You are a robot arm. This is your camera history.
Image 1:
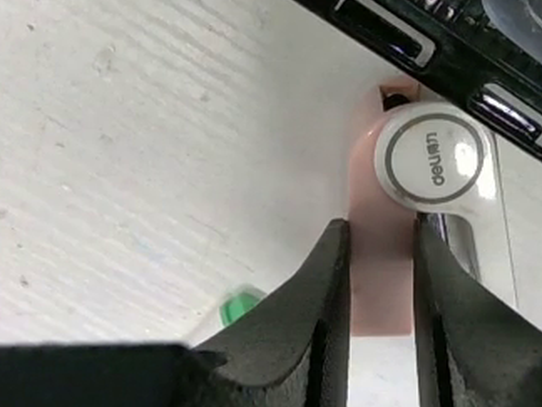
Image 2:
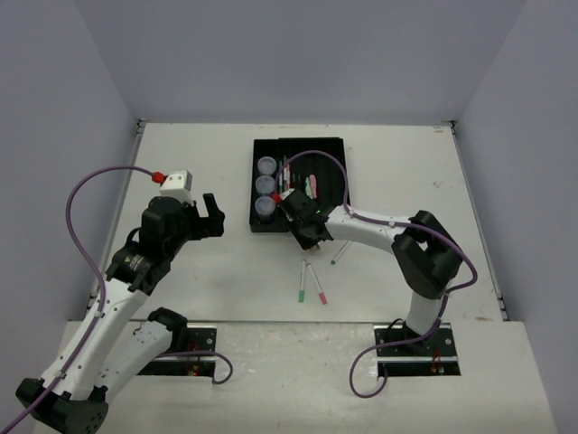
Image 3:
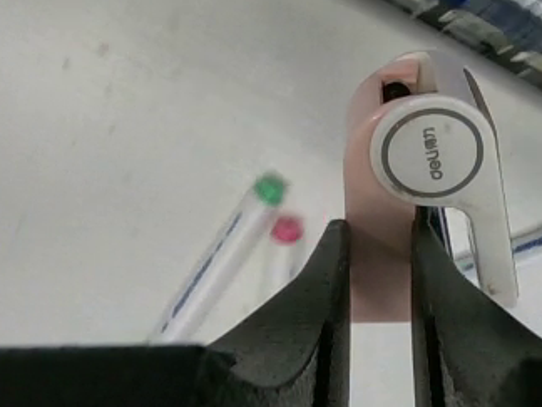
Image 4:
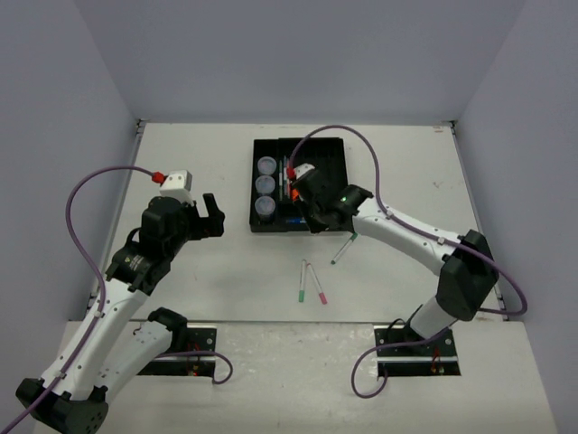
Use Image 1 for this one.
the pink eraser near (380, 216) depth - 6 in
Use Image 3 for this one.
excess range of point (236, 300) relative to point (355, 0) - 2 in
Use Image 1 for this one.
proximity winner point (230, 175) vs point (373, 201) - Point (373, 201)
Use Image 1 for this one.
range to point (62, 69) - 6 in
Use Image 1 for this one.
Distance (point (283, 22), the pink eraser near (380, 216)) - 2 in
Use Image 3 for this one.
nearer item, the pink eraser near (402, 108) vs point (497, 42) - The pink eraser near (402, 108)
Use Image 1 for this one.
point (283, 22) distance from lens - 6 in
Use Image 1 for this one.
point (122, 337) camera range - 8 in
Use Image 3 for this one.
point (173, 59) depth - 10 in
